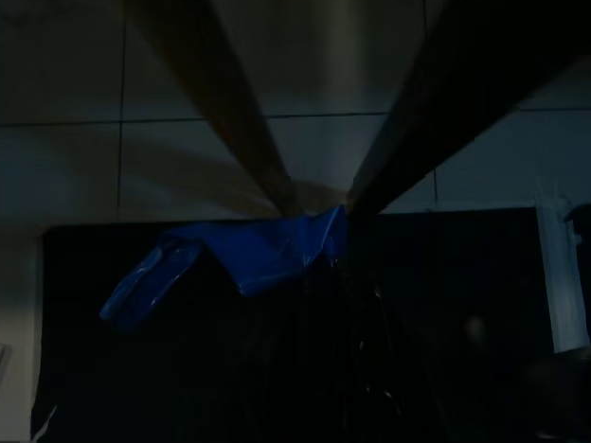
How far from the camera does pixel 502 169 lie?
690mm

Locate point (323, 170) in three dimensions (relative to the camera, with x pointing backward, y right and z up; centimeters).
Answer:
(-70.5, 5.1, 9.2)

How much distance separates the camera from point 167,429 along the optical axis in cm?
66.6

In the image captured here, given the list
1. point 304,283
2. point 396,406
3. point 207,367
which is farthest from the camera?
point 207,367

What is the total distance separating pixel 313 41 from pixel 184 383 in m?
0.68

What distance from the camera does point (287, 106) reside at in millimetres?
727

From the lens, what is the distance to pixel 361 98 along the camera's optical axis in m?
0.72

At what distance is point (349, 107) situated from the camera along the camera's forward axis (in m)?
0.72

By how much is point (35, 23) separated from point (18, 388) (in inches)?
29.09

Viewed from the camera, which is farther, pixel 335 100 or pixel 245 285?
pixel 335 100

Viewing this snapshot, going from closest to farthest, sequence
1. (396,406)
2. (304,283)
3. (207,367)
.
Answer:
(396,406)
(304,283)
(207,367)

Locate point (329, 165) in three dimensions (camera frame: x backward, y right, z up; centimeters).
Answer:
(-70.7, 6.2, 10.3)

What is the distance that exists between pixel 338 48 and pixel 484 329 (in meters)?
0.58

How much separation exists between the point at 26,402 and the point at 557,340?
0.93 meters

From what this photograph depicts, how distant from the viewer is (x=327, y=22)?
0.75m

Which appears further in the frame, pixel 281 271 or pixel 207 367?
pixel 207 367

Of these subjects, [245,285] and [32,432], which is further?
[32,432]

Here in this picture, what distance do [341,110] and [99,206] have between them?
1.593 ft

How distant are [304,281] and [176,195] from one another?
658 mm

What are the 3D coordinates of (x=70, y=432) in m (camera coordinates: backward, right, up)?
(-0.674, -0.393, -0.369)

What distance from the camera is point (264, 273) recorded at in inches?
4.17

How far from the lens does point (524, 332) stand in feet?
2.16

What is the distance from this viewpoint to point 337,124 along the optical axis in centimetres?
71.8
